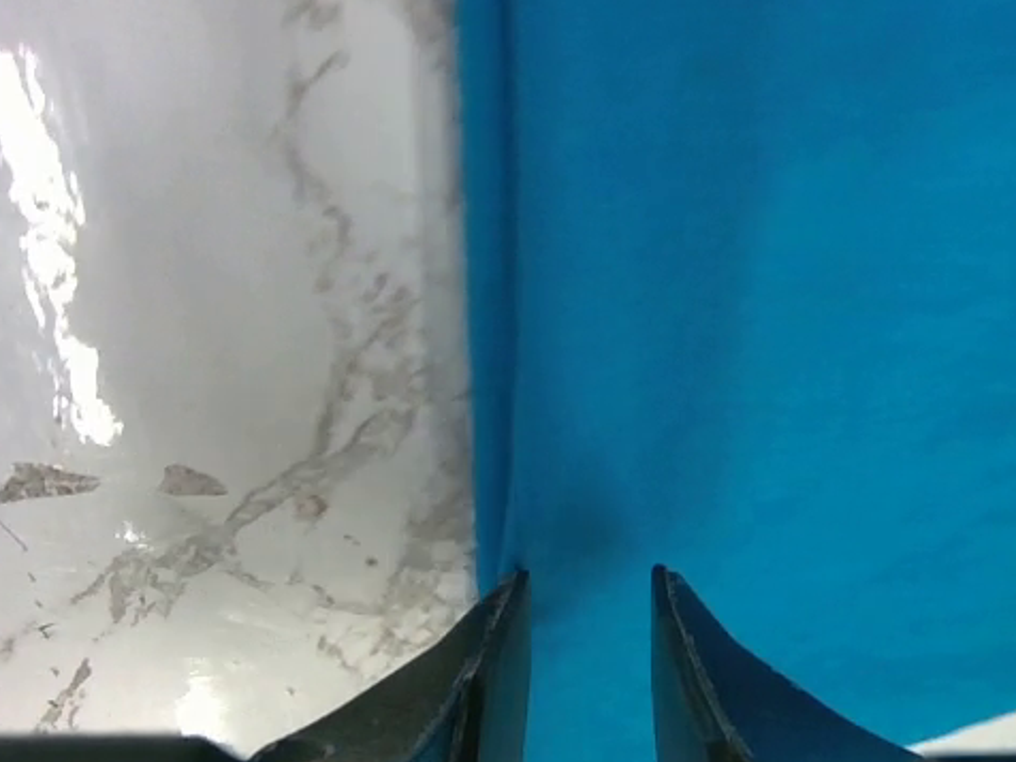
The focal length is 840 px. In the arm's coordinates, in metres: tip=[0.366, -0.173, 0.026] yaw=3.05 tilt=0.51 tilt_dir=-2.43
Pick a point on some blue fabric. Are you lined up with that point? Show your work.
Blue fabric: at (869, 272)
Going straight down, the gripper lands at: (569, 569)
Gap right in the picture ≈ 0.057 m
Gap up in the picture ≈ 0.049 m
Picture right, in the arm's axes = (cos(yaw), sin(yaw)) = (cos(3.05), sin(3.05)) = (-0.996, 0.091)
Picture up, in the arm's axes = (-sin(yaw), cos(yaw)) = (-0.091, -0.996)
Move = gap right × picture right + gap up × picture up = 0.057 × (-0.996, 0.091) + 0.049 × (-0.091, -0.996) = (-0.061, -0.044) m
New position = tip + move = (0.366, -0.173) + (-0.061, -0.044) = (0.305, -0.217) m
Distance to move = √((-0.061)² + (-0.044)²) = 0.075 m
Lined up (within 0.02 m)? 0.075 ≥ 0.02, so no
